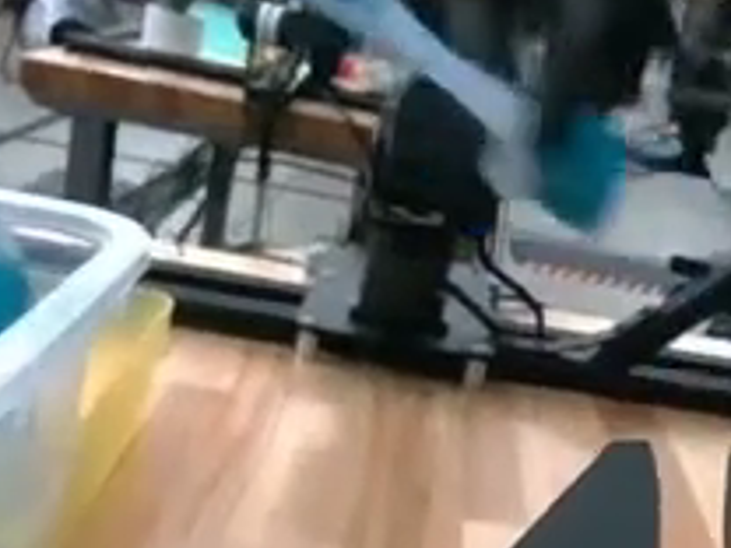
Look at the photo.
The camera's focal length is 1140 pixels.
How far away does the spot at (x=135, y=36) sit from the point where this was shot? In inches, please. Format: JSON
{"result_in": 79.4}
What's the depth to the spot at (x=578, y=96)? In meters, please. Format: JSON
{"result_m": 0.372}
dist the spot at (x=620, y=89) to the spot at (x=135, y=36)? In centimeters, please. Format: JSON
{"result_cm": 173.2}
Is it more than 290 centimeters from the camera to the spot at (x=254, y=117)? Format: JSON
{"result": false}
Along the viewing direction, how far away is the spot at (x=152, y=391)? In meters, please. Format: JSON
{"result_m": 0.656}
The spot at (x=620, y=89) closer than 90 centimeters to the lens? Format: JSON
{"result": true}
